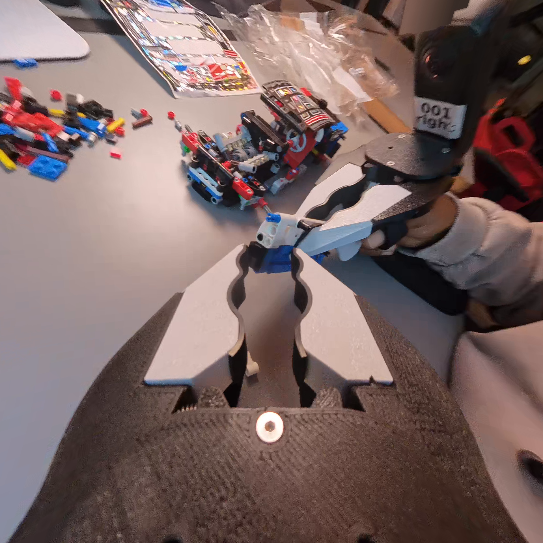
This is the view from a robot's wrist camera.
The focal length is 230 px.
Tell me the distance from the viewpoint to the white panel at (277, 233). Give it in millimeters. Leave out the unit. 143
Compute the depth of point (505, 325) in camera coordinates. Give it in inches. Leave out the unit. 11.3
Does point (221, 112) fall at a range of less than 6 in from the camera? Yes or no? No.
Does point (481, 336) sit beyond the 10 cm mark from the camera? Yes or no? Yes.
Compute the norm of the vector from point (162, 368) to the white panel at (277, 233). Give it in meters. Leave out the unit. 0.099
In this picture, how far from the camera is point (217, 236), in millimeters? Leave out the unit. 206
